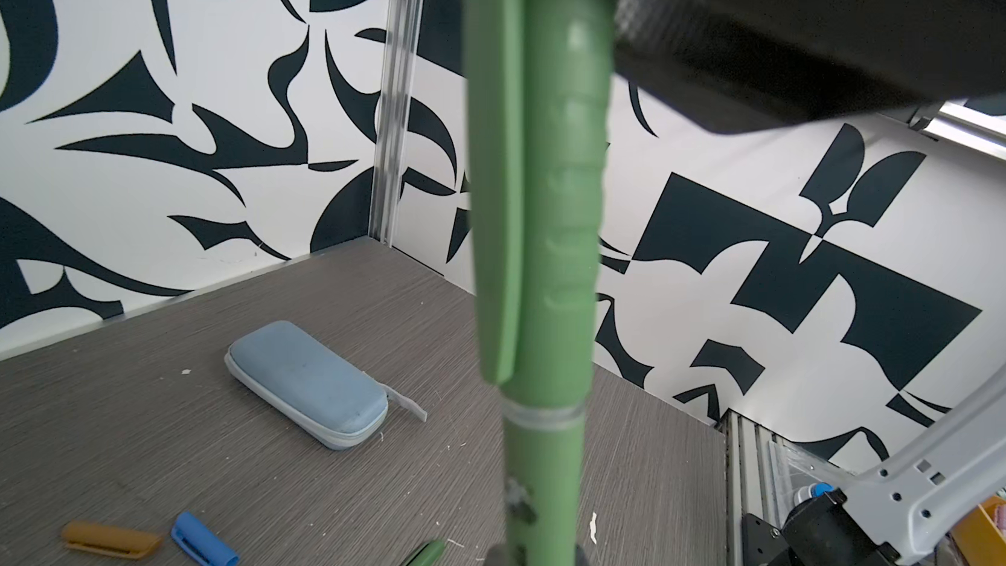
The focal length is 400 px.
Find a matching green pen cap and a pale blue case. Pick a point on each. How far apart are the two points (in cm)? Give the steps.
Matching green pen cap: pixel (427, 553), depth ≈ 35.2 cm
Pale blue case: pixel (322, 392), depth ≈ 41.0 cm
Offset in the image plane ≈ 17.5 cm
Depth offset = 41.0 - 35.2 = 5.8 cm
Straight-line distance = √(offset in the image plane² + depth offset²) = √(17.5² + 5.8²) = 18.4 cm
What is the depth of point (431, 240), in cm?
79.7
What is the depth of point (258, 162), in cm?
55.4
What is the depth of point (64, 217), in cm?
40.1
